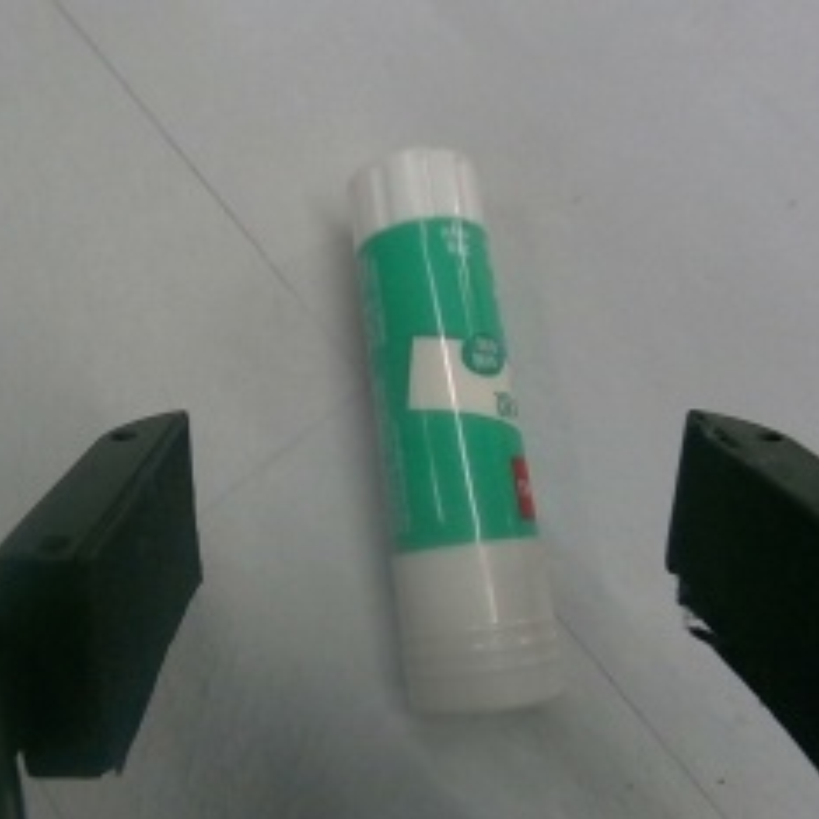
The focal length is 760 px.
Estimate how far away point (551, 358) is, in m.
0.153
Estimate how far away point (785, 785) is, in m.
0.136
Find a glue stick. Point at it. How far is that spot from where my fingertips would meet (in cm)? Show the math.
Where the fingertips would meet: at (426, 463), depth ≈ 11.2 cm
Glue stick: at (477, 624), depth ≈ 11.7 cm
Forward = object depth - fingertip depth = 11.7 - 11.2 = 0.5 cm
Right of the fingertips ≈ 0.8 cm
Down from the fingertips ≈ 2.5 cm
Distance = √(forward² + right² + down²) = √(0.5² + 0.8² + 2.5²) = 2.7 cm
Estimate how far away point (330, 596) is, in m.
0.142
